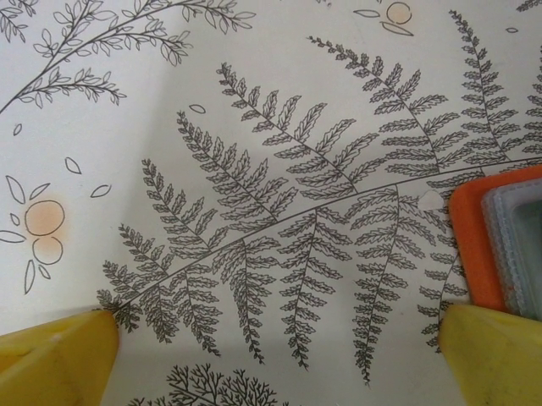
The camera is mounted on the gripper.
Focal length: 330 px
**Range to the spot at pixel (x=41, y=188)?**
10.2cm

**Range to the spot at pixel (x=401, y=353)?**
9.3cm

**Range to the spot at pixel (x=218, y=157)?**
10.0cm

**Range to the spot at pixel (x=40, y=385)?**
6.6cm

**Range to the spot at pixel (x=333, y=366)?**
9.4cm

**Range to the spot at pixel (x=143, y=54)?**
10.3cm

